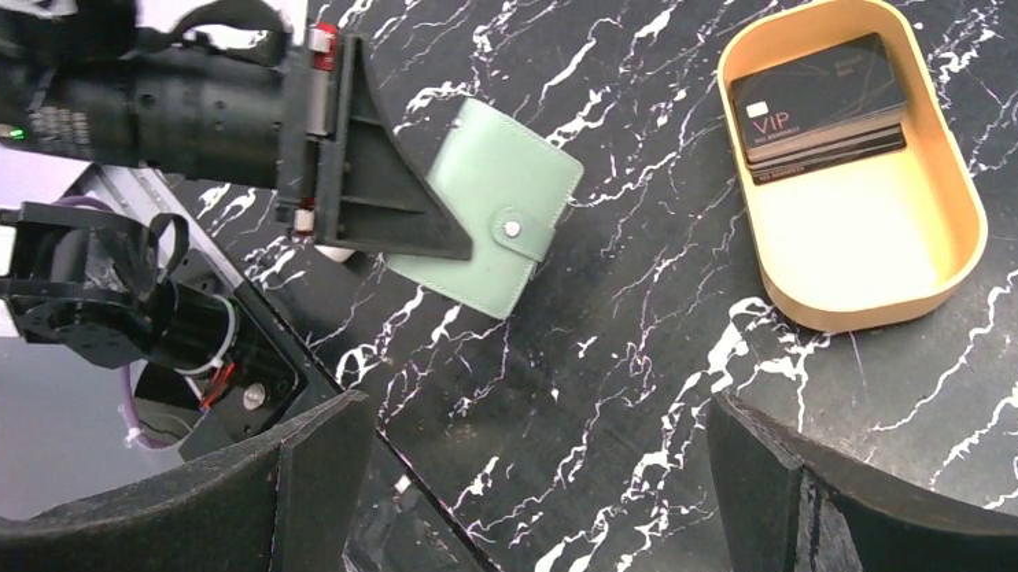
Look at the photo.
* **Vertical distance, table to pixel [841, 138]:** 0.017 m
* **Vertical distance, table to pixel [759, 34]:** 0.038 m
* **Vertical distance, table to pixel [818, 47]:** 0.019 m
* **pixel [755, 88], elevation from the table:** 0.025 m
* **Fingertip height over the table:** 0.198 m
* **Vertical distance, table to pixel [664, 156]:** 0.000 m
